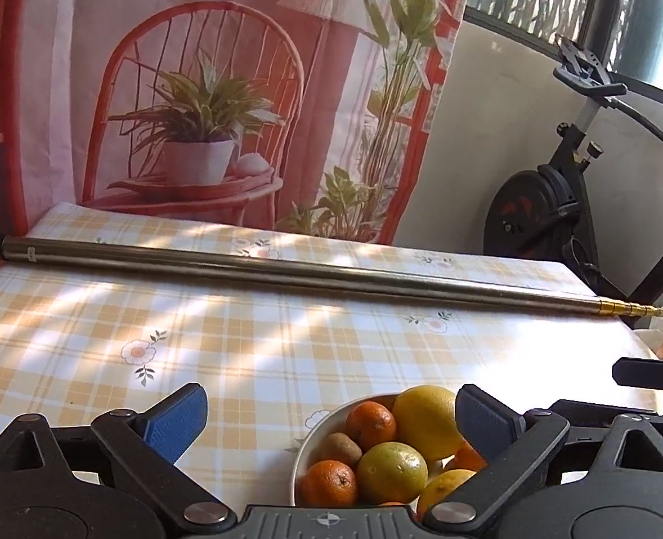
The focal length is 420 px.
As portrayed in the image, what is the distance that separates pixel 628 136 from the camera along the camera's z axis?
1.216m

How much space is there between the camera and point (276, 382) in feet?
1.152

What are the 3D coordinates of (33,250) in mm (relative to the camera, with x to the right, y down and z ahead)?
(-338, -25, 393)

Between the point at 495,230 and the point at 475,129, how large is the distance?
409mm

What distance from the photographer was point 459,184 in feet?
5.391

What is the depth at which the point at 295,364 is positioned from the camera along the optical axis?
1.237 feet

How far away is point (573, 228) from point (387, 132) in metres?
0.692

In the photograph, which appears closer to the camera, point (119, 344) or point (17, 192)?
point (119, 344)

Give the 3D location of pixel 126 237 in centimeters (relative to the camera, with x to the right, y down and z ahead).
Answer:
(-26.4, -4.3, 49.8)

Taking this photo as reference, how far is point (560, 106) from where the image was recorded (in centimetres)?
149.9

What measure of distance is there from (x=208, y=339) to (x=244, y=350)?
35 mm

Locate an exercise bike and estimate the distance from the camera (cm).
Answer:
(570, 181), 121.4 cm

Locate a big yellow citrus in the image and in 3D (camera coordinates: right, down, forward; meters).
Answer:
[426,422], at (0.069, 0.110, 0.287)

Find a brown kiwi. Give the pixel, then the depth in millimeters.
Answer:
(343, 449), 271 millimeters

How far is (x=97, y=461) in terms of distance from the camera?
0.081m

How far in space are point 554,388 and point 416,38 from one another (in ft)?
2.859

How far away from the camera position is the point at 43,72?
17.55 inches

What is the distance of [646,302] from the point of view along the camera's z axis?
0.879 m

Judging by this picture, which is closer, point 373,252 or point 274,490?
point 274,490

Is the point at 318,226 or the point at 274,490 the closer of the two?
the point at 274,490

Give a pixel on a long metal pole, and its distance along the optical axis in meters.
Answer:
(281, 272), 0.468 meters
